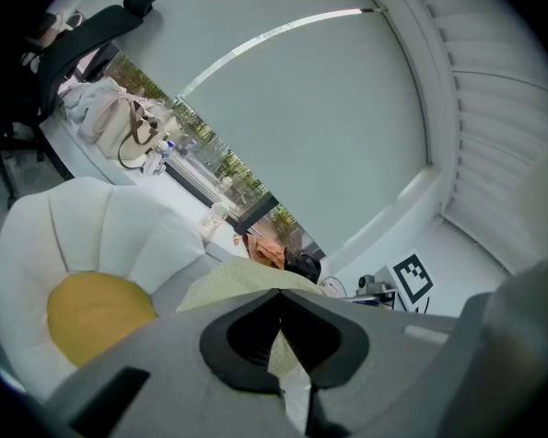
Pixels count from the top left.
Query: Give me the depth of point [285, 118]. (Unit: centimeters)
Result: about 69.2 centimetres
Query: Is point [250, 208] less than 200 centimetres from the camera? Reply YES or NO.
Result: YES
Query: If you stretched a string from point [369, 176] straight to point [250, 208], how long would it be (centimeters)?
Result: about 105.5 centimetres
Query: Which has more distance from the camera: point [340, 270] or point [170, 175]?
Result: point [340, 270]
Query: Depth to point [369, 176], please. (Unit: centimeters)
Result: about 104.1 centimetres
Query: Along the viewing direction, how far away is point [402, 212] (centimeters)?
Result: about 118.1 centimetres
